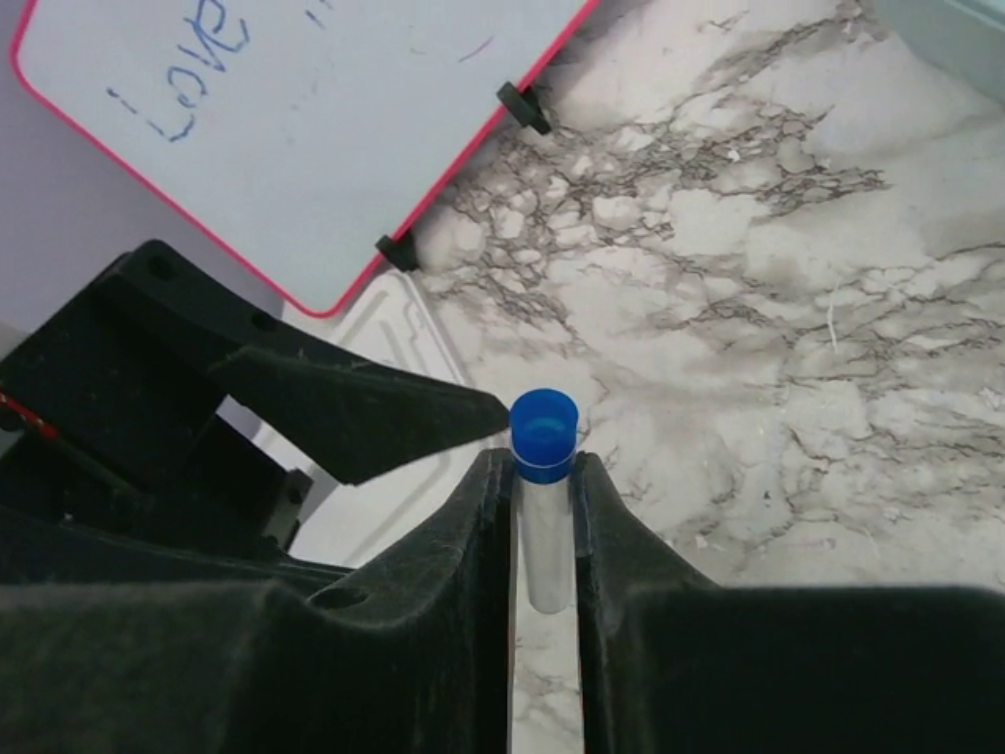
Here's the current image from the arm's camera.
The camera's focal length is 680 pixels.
[request] Suppose the picture is rotated 270 degrees clockwise. Is the pink-framed whiteboard located at <296, 113> then in the bottom or top half?
(A) top (B) bottom
[reply] (B)
[request] With sorted(objs, key=lambda o: -o.x), would the pink-framed whiteboard located at <296, 113> appear before or after a detection at the image's centre column?
(A) after (B) before
[reply] (A)
